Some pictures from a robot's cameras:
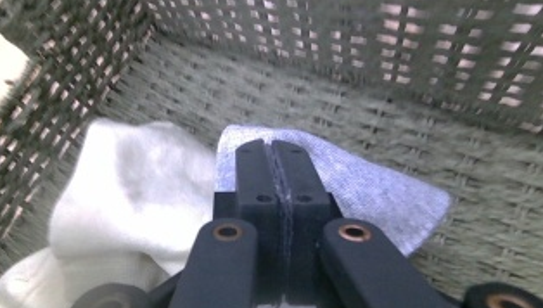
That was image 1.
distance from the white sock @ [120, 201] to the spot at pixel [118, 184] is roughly 9 mm
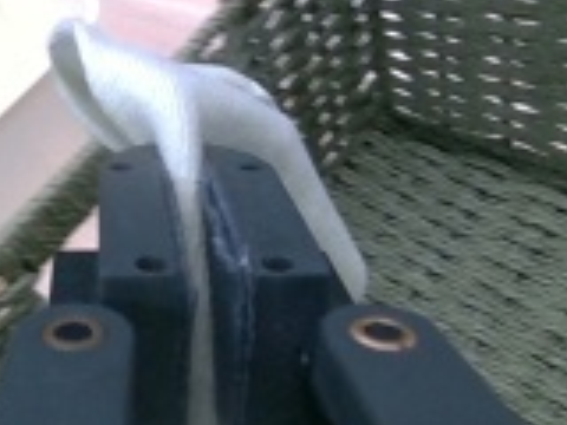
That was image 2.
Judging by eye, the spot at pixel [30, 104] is 306 mm from the camera.
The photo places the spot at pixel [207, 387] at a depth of 89 mm.
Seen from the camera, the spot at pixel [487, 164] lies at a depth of 320 mm.
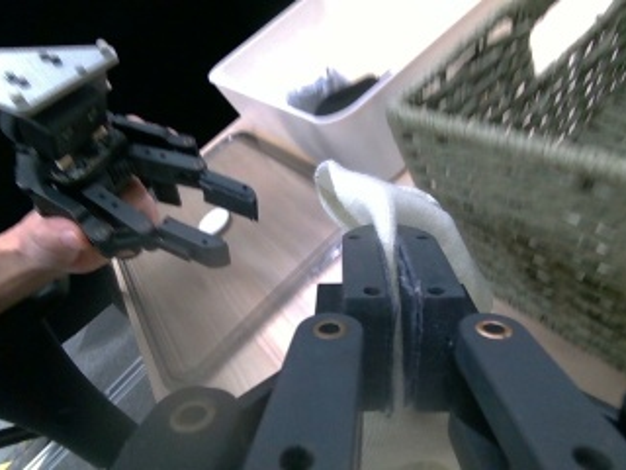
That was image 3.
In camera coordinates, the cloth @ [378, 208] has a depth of 114 mm.
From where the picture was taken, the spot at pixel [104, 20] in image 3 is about 1102 mm away.
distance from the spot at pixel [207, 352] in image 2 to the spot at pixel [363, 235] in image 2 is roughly 224 mm
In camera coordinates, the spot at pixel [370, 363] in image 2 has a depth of 72 mm.
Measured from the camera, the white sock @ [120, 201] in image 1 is 161 mm away.
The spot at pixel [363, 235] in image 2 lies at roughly 310 mm from the camera.
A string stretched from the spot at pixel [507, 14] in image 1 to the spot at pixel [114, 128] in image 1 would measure 180 mm.
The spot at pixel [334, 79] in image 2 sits 300 mm from the camera.
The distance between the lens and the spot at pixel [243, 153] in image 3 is 497 mm.
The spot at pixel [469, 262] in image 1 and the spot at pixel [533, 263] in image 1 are 25 mm apart.
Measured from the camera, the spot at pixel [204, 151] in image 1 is 210 mm away.
